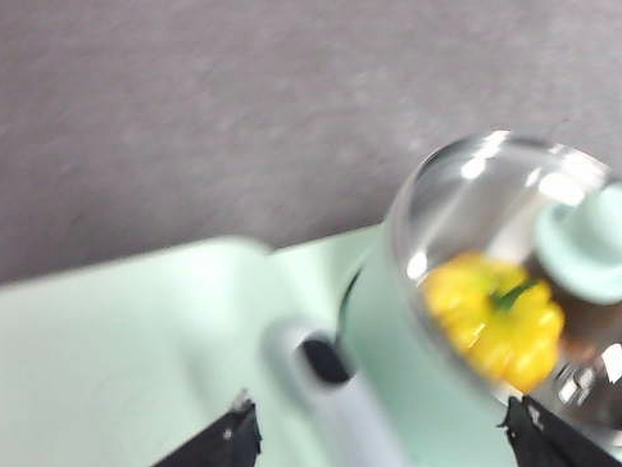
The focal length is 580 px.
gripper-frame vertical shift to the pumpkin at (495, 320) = down 4.6 centimeters
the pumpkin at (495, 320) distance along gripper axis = 15.0 centimeters
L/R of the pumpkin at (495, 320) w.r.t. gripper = right
